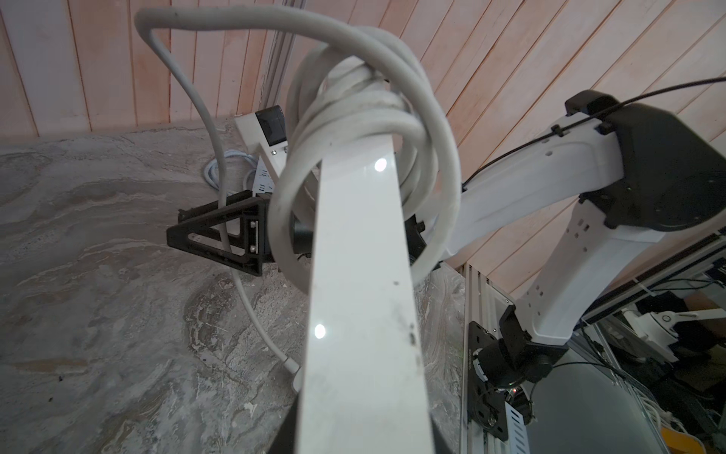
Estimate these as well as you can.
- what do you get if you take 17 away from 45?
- 45 minus 17 is 28.
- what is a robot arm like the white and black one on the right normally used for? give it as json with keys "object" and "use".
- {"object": "robot arm", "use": "picking up, moving and handling objects"}
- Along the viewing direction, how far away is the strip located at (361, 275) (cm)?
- 6.0 centimetres.
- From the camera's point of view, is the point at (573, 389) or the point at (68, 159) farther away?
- The point at (573, 389).
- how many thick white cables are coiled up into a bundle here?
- just one
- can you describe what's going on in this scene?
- a bundle of thick white cable is looped around the end of a long white bar in the foreground, above a grey marbled surface. a white and black robot arm stands on the right, and there's pale wood panelling behind it all.
